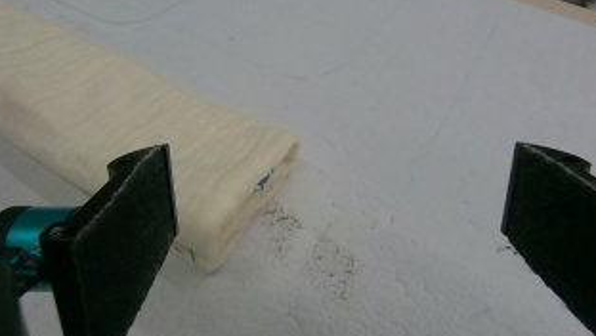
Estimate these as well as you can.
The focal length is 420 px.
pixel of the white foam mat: (x=426, y=65)
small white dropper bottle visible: 0
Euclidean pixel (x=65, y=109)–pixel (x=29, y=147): 24 mm
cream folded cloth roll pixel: (x=71, y=107)
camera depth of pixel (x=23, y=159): 198 mm
